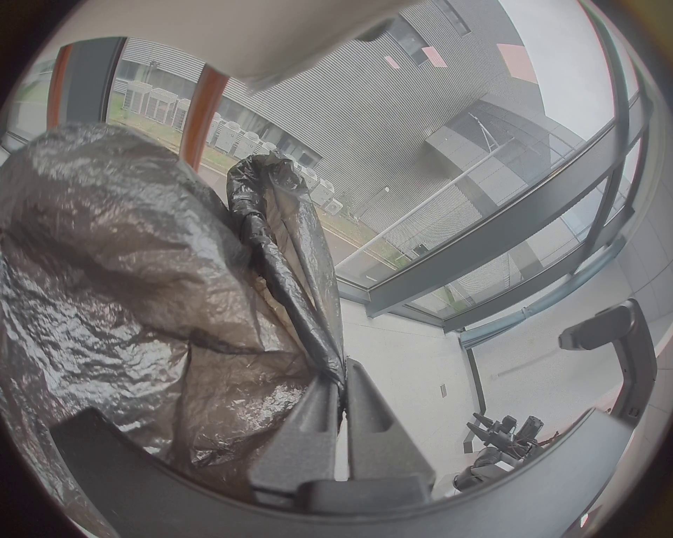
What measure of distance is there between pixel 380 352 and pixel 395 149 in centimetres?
100.9

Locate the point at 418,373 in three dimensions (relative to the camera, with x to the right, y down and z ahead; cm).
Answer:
(60.9, 77.1, 117.1)

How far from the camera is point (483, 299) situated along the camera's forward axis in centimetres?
166.0

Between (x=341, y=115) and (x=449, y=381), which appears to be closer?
(x=341, y=115)

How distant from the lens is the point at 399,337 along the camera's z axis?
1.229m

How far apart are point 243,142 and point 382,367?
1186mm

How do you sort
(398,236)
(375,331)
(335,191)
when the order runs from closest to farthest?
(335,191), (398,236), (375,331)

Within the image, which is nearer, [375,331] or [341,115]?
[341,115]

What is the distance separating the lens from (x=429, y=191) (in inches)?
24.08

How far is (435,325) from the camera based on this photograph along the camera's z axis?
1.818 m

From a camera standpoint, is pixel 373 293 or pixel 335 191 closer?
pixel 335 191

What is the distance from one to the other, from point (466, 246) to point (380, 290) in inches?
20.79

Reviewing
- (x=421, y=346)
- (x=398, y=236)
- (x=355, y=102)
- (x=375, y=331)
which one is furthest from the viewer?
(x=421, y=346)

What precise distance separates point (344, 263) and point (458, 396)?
6.313 ft

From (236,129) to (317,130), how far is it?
226 millimetres

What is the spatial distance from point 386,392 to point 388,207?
37.11 inches

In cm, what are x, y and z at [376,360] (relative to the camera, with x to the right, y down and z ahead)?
(22.4, 50.9, 95.1)

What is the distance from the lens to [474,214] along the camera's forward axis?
2.220 ft

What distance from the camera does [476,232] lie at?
0.715m

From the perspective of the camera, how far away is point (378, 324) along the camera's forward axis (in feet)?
3.709

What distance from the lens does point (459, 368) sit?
5.926 ft

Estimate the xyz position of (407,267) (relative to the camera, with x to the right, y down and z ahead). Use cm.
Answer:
(39.0, -1.2, 96.4)

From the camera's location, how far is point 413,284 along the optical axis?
0.913 m
